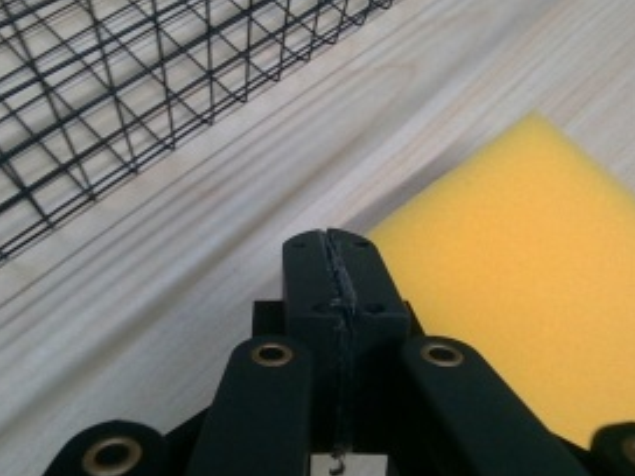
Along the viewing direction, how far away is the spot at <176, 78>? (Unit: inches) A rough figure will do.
6 inches
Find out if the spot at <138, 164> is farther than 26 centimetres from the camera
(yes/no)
no
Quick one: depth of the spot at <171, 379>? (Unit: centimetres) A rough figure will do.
12 centimetres
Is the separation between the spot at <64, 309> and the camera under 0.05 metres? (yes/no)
no
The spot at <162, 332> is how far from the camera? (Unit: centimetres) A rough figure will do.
12 centimetres
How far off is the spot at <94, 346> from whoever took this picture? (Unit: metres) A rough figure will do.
0.12 metres
